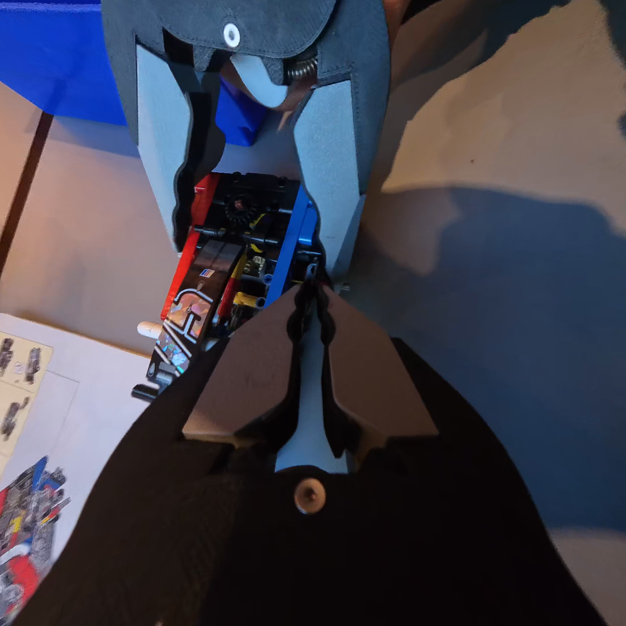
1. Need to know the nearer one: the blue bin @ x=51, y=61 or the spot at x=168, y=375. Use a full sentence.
Comparing the blue bin @ x=51, y=61 with the spot at x=168, y=375, the nearer to the camera is the spot at x=168, y=375.
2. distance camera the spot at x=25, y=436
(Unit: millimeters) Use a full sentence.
From the lens, the spot at x=25, y=436 is about 214 millimeters away.
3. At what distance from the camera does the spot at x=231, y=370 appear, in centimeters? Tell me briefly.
The spot at x=231, y=370 is at a depth of 8.2 centimeters.
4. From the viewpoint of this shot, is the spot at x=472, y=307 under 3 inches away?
No
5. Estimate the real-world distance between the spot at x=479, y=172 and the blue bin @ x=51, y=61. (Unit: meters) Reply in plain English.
Straight-line distance, the spot at x=479, y=172 to the blue bin @ x=51, y=61: 0.325 meters.
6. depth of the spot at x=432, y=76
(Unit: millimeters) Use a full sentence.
In this image, the depth of the spot at x=432, y=76 is roughly 206 millimeters.
